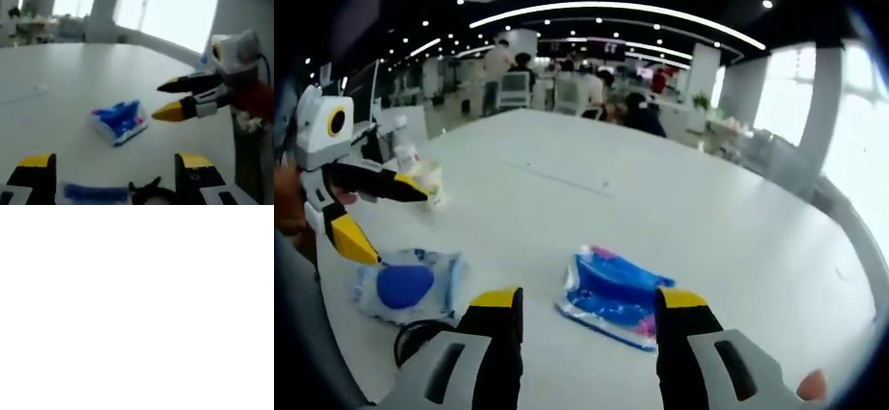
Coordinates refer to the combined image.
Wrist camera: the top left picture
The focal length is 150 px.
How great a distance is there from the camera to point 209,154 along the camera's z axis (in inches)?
14.18

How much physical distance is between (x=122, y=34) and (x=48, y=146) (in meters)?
2.655

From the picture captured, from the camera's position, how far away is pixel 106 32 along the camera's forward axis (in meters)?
1.428

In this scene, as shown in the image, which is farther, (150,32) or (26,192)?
(150,32)

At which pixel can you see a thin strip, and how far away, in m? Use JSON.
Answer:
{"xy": [5, 100], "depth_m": 0.278}

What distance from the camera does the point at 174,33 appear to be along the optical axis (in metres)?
2.091

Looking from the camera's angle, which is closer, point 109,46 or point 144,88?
point 144,88

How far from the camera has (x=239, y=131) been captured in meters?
1.239

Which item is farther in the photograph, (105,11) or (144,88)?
(105,11)

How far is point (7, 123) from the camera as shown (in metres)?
0.227

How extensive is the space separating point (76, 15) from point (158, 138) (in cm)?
367.0

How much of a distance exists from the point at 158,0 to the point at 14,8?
3000 millimetres

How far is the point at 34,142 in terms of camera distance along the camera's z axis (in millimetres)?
225

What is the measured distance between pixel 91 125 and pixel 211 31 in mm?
2156

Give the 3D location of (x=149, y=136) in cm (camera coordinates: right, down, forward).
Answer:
(3.2, 8.4, 36.2)

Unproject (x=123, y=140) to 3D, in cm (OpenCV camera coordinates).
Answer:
(-2.7, 8.3, 31.6)

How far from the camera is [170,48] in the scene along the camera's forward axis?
2.185m

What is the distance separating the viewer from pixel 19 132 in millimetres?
227
